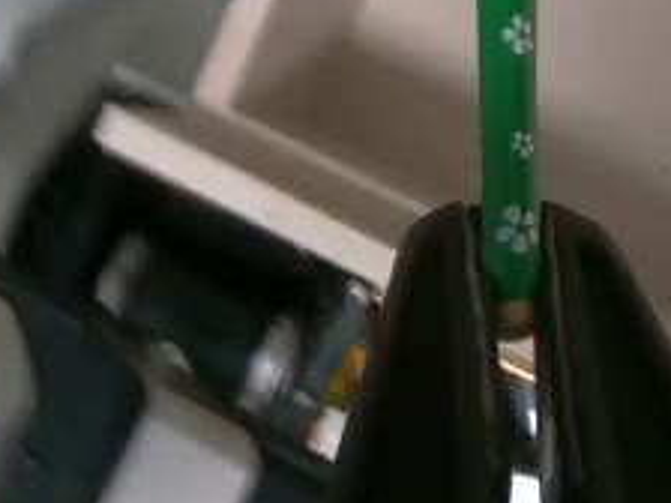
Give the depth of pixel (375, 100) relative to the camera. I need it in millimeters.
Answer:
That's 601 mm.
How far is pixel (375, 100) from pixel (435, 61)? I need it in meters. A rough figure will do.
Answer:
About 0.04 m, straight-line.
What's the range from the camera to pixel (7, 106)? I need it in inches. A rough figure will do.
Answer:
I'd estimate 32 in.
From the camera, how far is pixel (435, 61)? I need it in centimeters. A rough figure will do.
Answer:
I'd estimate 59 cm.
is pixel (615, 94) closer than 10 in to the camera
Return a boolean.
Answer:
False
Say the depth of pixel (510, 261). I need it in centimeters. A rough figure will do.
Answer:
13 cm.
